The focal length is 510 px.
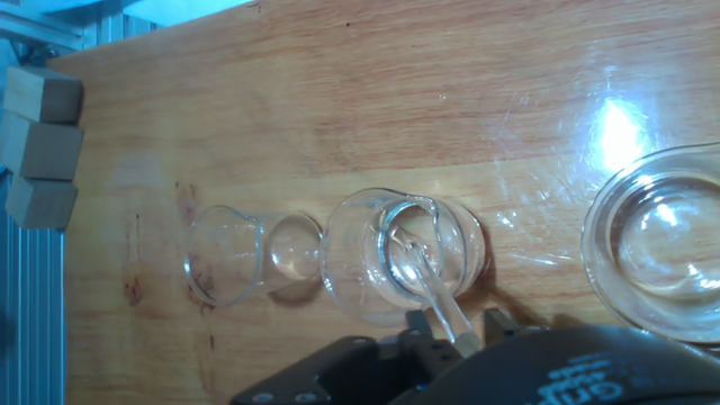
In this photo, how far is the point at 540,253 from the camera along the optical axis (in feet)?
1.14

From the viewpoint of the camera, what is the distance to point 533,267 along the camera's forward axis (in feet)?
1.14

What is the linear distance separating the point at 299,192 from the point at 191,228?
0.434ft

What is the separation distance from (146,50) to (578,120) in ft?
1.43

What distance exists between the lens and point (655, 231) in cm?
31.5

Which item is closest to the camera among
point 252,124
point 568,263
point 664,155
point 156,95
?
point 664,155

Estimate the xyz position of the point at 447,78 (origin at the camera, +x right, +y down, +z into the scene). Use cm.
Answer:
(6.0, -9.5, 38.1)

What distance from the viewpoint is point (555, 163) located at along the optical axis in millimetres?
344

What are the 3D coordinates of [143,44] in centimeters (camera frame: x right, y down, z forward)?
(-23.7, -17.0, 54.1)

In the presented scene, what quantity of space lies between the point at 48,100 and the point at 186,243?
23.3 centimetres

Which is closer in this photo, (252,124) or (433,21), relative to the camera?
(433,21)

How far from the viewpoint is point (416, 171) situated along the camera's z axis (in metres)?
0.39

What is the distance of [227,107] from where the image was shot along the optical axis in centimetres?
48.3

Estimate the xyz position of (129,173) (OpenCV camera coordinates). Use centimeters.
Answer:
(-25.4, -3.3, 54.8)

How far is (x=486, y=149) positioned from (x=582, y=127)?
0.06 meters

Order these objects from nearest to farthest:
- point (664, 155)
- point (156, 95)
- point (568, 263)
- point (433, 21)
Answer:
point (664, 155) < point (568, 263) < point (433, 21) < point (156, 95)

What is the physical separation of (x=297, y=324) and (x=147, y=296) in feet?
0.62

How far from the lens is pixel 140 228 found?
53.8cm

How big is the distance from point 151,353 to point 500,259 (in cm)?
37.6

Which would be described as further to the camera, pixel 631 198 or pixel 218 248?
pixel 218 248

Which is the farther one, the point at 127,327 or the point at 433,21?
the point at 127,327

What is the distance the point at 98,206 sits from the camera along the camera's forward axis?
57.3 centimetres

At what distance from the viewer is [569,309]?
338mm
